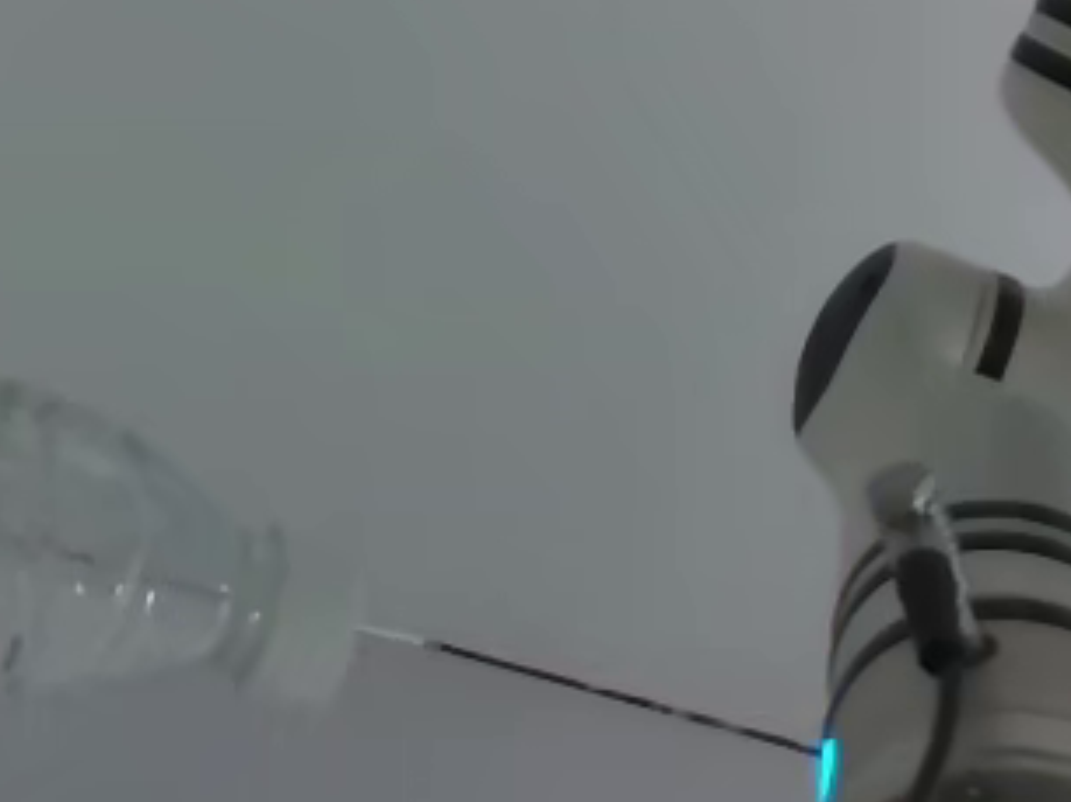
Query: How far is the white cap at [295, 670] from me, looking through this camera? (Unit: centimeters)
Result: about 41.3 centimeters
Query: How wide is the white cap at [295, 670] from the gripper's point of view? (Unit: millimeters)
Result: about 18 millimeters
